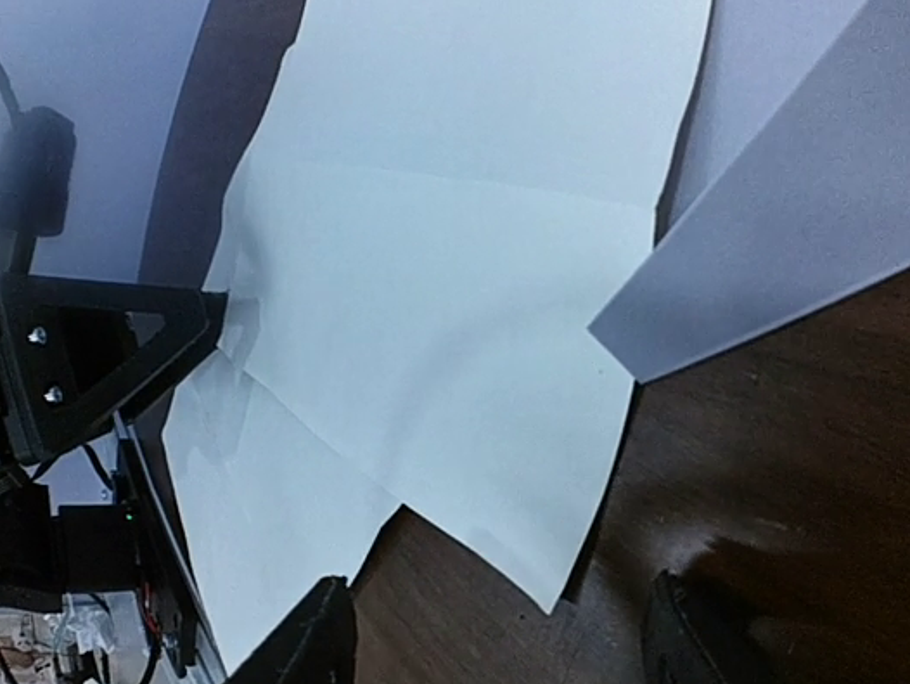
The paper at pixel (x=898, y=153), left of the hand or right of it? Reply in plain English.

Should be right.

how much further forward from the fingertips to the paper at pixel (x=898, y=153)
Reply in plain English.

I'd say 0.4 inches.

